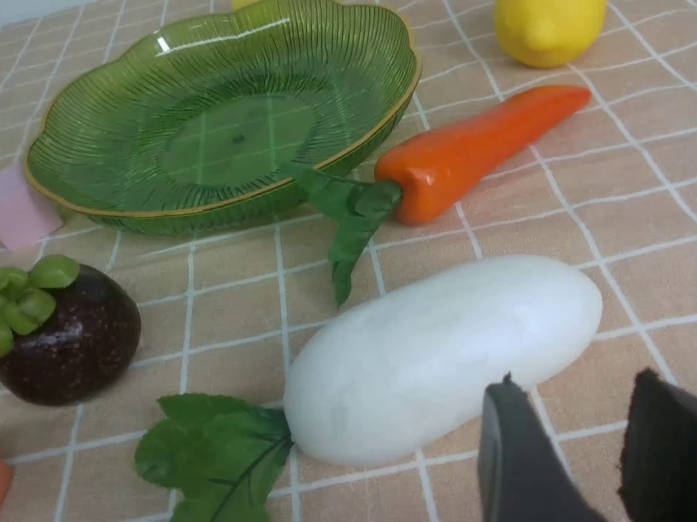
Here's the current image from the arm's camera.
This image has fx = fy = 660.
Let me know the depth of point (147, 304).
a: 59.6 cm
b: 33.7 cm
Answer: b: 33.7 cm
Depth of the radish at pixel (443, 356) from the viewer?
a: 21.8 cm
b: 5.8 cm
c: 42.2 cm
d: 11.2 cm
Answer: a: 21.8 cm
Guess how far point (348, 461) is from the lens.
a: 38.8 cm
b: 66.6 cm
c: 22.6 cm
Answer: c: 22.6 cm
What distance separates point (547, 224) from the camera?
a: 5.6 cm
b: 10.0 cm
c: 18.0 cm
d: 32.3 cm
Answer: d: 32.3 cm
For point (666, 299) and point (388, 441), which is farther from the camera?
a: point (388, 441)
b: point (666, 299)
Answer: b: point (666, 299)
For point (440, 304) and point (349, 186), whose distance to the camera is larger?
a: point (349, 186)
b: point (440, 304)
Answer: a: point (349, 186)
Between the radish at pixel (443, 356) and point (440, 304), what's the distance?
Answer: 2.0 cm
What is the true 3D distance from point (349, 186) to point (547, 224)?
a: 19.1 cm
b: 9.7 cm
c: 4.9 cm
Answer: b: 9.7 cm
